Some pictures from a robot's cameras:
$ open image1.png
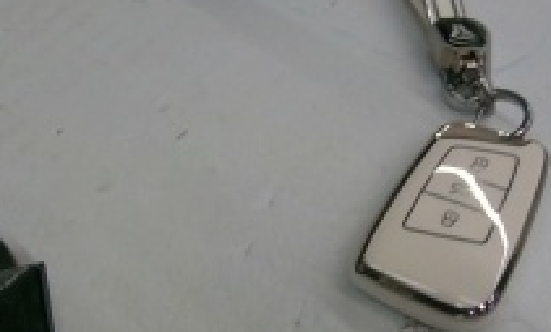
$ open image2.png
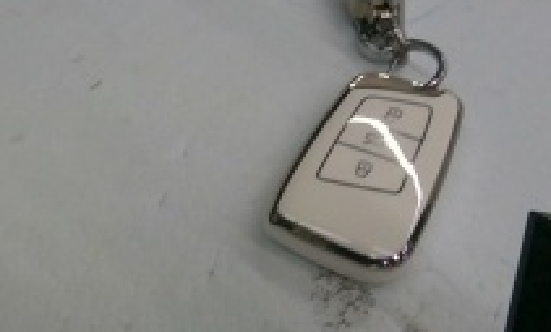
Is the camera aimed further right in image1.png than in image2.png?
No.
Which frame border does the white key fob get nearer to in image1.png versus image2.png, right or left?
Right.
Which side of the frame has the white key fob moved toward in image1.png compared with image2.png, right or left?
Right.
